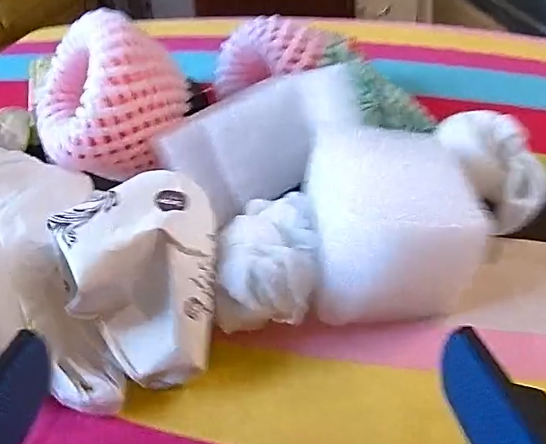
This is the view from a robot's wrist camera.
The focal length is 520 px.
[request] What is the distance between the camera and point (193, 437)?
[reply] 6.9 inches
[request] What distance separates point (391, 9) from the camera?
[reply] 63.3 inches
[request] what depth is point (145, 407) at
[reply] 7.3 inches
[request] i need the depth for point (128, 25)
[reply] 9.4 inches
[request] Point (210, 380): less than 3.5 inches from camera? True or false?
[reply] false
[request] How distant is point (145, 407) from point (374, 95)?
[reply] 7.2 inches
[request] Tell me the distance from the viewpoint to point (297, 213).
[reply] 8.3 inches
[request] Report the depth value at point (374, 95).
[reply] 10.2 inches
